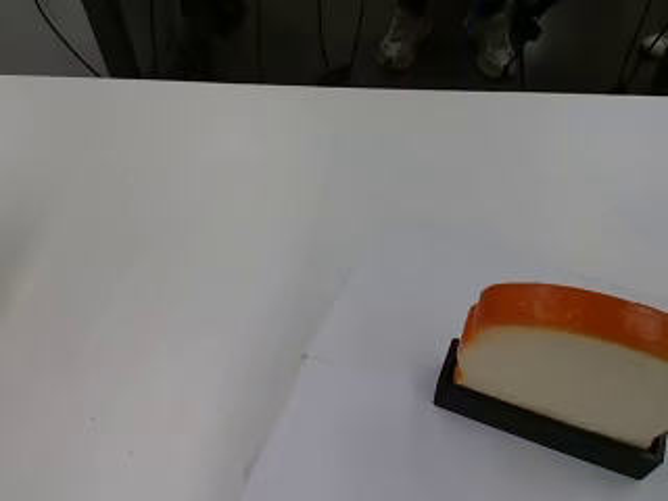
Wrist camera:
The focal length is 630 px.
- closer to viewer the surface at 543,113 vs the surface at 63,447: The surface at 63,447.
- closer to viewer the surface at 514,454 vs the surface at 28,370: The surface at 514,454.
- closer to viewer the surface at 282,474 vs the surface at 99,481: The surface at 282,474.
